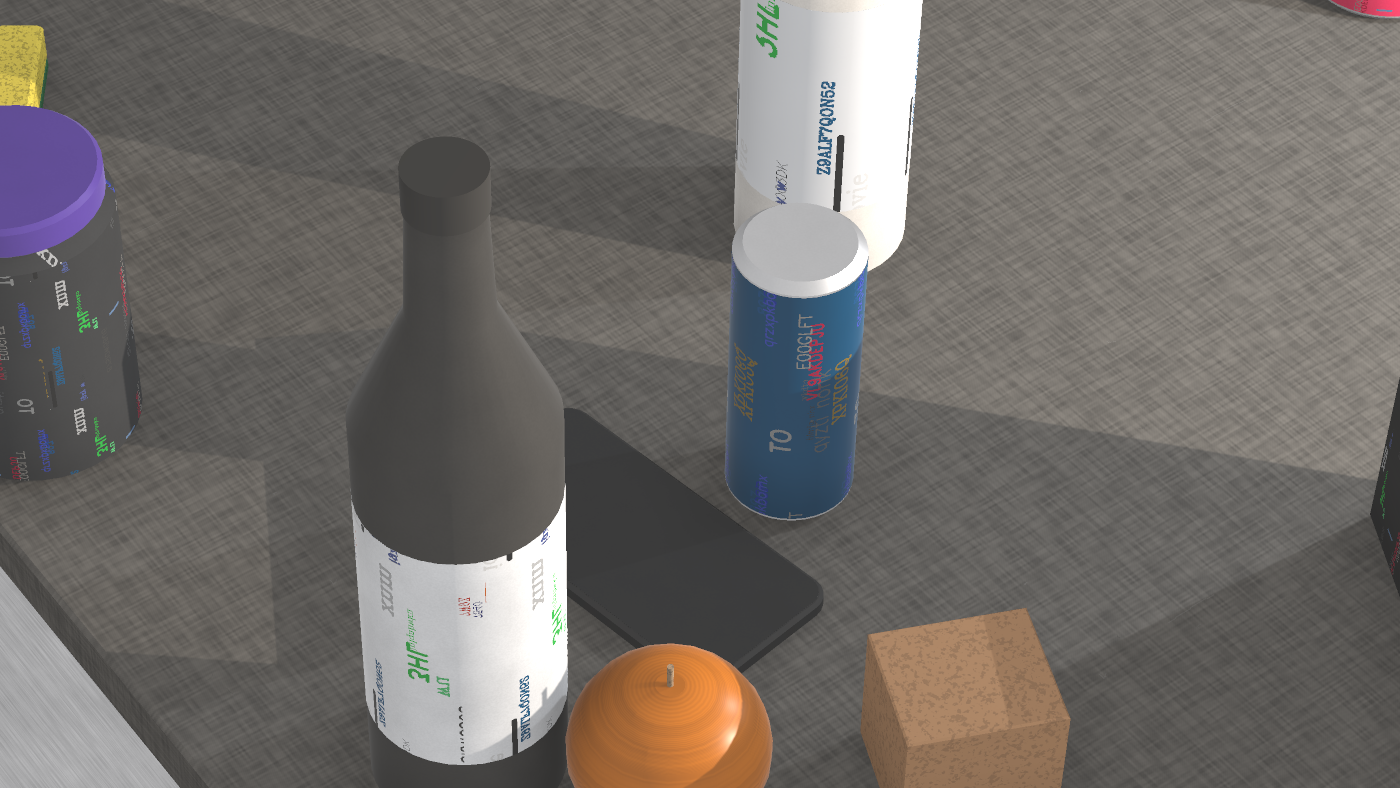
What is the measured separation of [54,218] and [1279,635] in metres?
0.508

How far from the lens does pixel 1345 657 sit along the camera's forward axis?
4.733 feet

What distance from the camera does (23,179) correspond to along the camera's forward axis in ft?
4.654

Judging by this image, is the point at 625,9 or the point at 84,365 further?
the point at 625,9

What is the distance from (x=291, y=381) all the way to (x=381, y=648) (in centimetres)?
25.0

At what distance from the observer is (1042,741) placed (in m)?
1.349

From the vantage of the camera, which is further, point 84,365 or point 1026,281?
point 1026,281

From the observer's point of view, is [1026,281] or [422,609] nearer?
[422,609]

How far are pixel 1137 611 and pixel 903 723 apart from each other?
0.522 feet

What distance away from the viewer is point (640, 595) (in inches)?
57.02

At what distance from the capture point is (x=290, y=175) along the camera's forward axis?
1.633 metres

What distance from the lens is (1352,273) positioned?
5.248 ft

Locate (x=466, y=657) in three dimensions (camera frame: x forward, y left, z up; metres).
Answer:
(1.303, 0.083, -0.094)

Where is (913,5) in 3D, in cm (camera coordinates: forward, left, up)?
(150.6, -8.8, 16.1)

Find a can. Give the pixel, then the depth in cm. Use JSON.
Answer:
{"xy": [794, 359], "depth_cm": 141.9}

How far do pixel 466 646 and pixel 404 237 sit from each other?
6.74 inches

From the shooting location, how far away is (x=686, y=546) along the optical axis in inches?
57.77

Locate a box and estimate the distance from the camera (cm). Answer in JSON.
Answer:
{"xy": [963, 706], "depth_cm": 134.5}

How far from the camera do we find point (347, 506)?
58.70 inches
